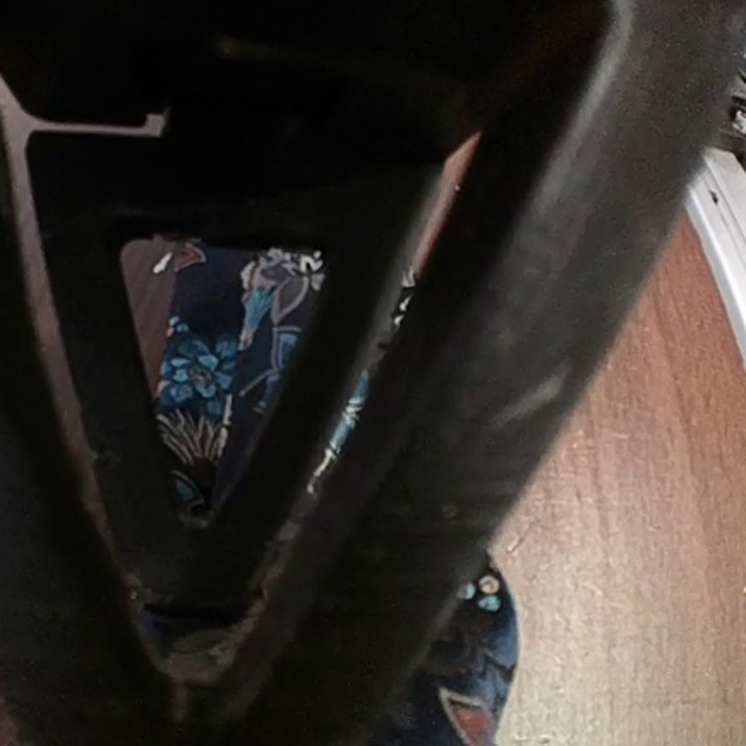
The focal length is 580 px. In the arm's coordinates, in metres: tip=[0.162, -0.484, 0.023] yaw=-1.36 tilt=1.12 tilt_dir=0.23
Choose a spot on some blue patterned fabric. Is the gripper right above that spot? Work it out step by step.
Blue patterned fabric: at (223, 383)
Spot straight below the gripper: (310, 661)
Offset right in the image ~ -0.018 m
Offset up in the image ~ 0.059 m
Image right, in the arm's axes = (cos(yaw), sin(yaw)) = (cos(-1.36), sin(-1.36)) = (0.209, -0.978)
Image up, in the arm's axes = (-sin(yaw), cos(yaw)) = (0.978, 0.209)
Move = offset right * image right + offset up * image up = -0.018 * (0.209, -0.978) + 0.059 * (0.978, 0.209) = (0.054, 0.030) m
Goal = tip + move = (0.162, -0.484) + (0.054, 0.030) = (0.216, -0.454) m
Length of the move = sqrt(0.054**2 + 0.030**2) = 0.062 m
Lined up (within 0.02 m)? 0.062 >= 0.02, so no
